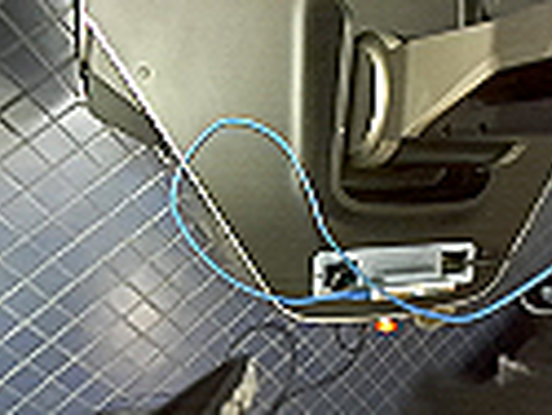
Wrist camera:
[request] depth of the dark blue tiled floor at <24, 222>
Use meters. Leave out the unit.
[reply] 0.631
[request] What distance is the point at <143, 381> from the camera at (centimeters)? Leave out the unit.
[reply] 75.1
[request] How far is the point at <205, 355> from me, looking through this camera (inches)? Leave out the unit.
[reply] 30.7
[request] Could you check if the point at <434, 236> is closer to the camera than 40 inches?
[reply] yes
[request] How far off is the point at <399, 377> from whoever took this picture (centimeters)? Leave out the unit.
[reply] 91.7
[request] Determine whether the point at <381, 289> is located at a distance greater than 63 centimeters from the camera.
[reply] no
